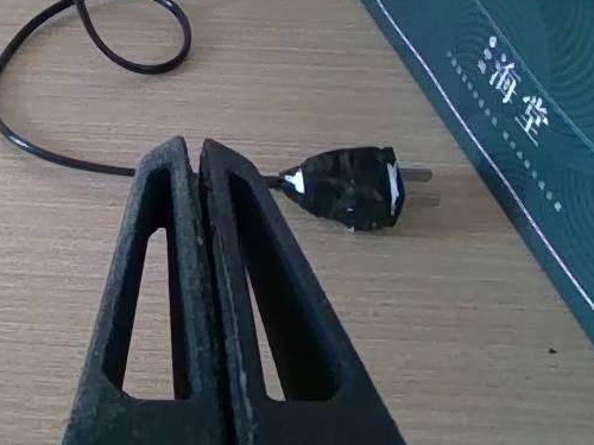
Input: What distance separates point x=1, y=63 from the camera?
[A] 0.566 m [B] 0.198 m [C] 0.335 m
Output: [C] 0.335 m
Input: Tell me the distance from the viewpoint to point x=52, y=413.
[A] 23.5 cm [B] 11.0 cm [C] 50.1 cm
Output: [A] 23.5 cm
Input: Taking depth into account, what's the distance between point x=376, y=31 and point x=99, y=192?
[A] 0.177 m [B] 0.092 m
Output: [A] 0.177 m
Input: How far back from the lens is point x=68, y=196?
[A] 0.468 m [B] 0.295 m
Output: [B] 0.295 m
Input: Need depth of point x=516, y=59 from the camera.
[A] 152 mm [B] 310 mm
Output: [B] 310 mm
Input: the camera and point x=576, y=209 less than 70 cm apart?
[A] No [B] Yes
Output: [B] Yes
